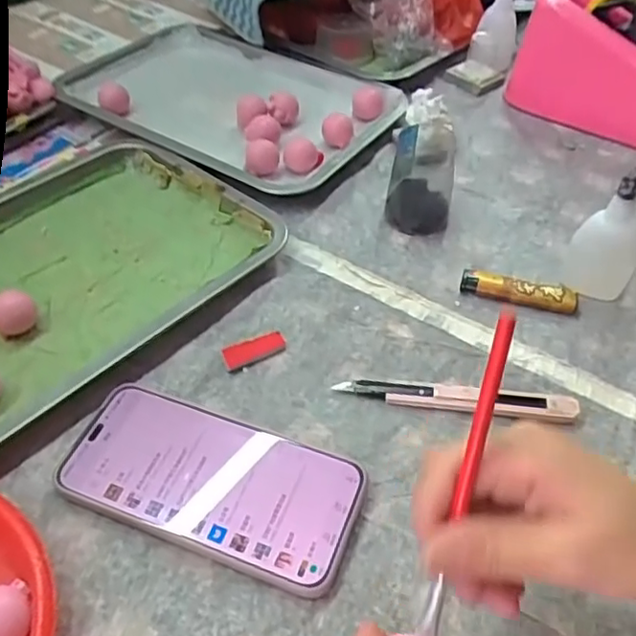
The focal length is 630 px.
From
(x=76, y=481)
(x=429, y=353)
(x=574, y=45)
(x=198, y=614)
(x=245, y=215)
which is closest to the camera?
(x=198, y=614)

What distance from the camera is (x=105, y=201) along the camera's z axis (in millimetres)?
536

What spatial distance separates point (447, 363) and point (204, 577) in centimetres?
20.0

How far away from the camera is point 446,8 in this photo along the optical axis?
0.70 m

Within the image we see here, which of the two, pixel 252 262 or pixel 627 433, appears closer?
pixel 627 433

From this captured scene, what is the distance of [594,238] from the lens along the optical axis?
1.409 feet

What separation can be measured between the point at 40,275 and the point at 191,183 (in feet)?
0.48

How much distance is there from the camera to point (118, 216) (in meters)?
0.52

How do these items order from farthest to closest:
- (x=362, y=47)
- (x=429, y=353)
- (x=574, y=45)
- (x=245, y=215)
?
(x=362, y=47)
(x=574, y=45)
(x=245, y=215)
(x=429, y=353)

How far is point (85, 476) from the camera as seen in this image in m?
0.34

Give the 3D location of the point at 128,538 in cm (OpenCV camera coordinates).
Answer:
(-9.9, 11.6, 33.1)

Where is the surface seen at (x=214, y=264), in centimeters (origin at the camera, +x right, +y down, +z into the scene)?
(-7.9, -4.0, 48.0)

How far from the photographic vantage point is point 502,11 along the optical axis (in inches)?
26.91

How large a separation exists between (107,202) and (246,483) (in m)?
0.30

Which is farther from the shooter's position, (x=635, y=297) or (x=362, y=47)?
(x=362, y=47)

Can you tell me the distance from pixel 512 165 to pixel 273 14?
1.072ft

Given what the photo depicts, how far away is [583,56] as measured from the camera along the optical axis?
60.4cm

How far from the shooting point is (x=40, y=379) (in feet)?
1.32

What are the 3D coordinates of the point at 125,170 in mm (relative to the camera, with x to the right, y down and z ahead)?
(-173, -132, 566)

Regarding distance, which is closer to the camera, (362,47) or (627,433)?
(627,433)

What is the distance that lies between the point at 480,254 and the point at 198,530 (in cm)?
29.9

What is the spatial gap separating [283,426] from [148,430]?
0.259 ft

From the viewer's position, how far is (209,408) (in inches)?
15.30
